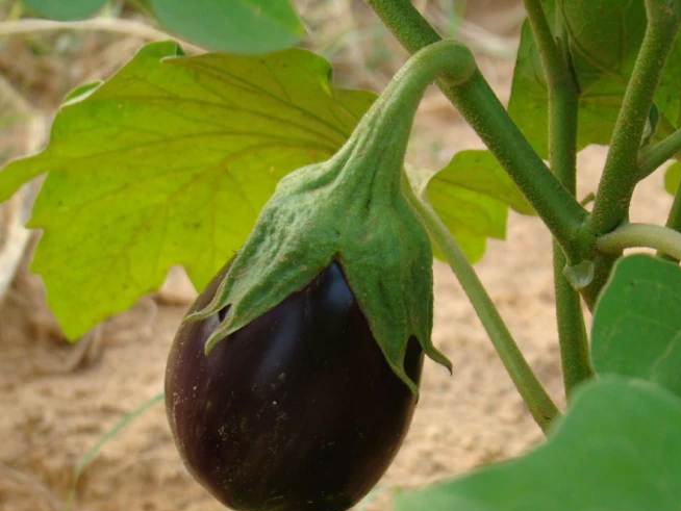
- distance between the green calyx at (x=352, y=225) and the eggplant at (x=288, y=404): 5.8 centimetres
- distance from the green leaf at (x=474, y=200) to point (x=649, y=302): 26.1 centimetres
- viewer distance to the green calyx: 43.2 centimetres
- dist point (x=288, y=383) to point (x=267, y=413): 1.2 centimetres
